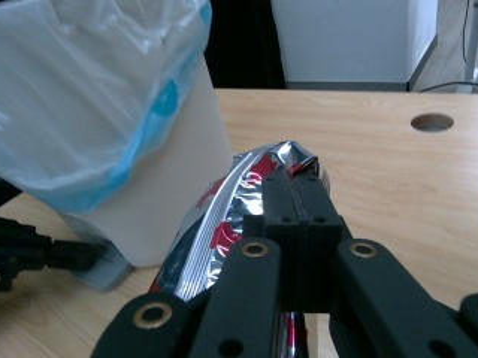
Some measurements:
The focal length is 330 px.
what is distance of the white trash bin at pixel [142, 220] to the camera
Roughly 28.8 centimetres
